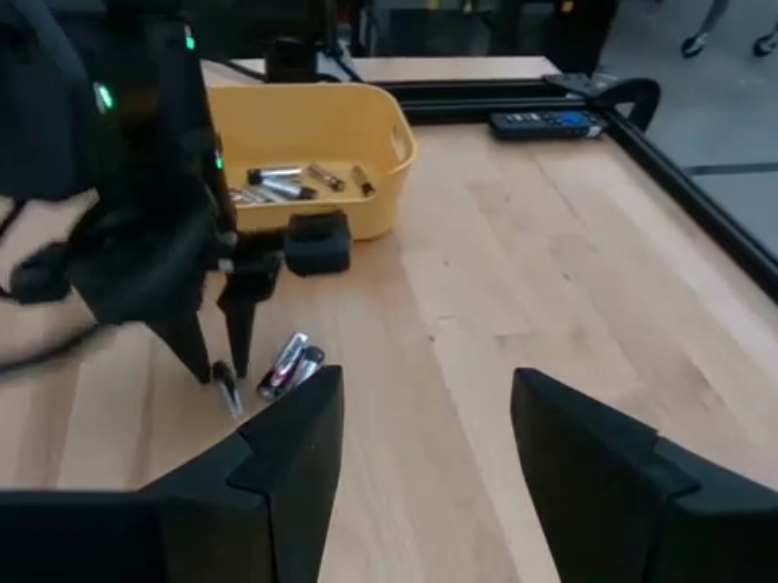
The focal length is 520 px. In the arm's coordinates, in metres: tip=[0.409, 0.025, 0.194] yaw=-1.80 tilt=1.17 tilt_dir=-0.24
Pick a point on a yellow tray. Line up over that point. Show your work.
Yellow tray: pixel (307, 154)
Spot straight below the gripper: below the picture
Error right in the picture ~ -0.081 m
Error up in the picture ~ 0.397 m
Picture right, in the arm's axes = (cos(yaw), sin(yaw)) = (cos(-1.80), sin(-1.80)) = (-0.227, -0.974)
Picture up, in the arm's axes = (-sin(yaw), cos(yaw)) = (0.974, -0.227)
Move = error right * picture right + error up * picture up = -0.081 * (-0.227, -0.974) + 0.397 * (0.974, -0.227) = (0.405, -0.011) m
New position = tip + move = (0.409, 0.025) + (0.405, -0.011) = (0.814, 0.014) m
Length of the move = sqrt(0.405**2 + (-0.011)**2) = 0.405 m
Already lined up (within 0.02 m)? 0.405 >= 0.02, so no
